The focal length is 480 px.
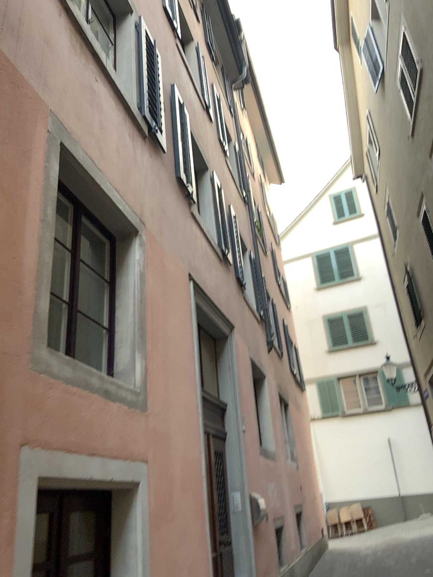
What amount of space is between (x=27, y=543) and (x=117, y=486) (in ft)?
2.72

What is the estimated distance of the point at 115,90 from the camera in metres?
3.85

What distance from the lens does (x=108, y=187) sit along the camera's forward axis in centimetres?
325

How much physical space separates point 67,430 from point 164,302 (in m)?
1.80

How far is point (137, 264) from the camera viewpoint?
12.1ft

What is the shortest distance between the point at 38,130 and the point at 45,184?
0.29m

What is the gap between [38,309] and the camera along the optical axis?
2.24 metres

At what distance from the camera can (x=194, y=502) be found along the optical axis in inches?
149

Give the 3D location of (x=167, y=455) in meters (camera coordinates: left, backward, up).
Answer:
(0.36, -3.46, -1.20)

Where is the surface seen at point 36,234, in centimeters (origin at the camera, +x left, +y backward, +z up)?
(88, -234, 25)

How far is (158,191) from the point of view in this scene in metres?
4.45

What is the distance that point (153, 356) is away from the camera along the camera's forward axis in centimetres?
356

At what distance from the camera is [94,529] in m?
2.70

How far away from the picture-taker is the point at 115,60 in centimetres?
449

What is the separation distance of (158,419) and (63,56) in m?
2.47

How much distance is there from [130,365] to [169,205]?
1.94 metres

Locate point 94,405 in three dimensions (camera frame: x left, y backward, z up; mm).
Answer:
(655, -2588, -635)

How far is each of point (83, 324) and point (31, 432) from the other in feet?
5.19
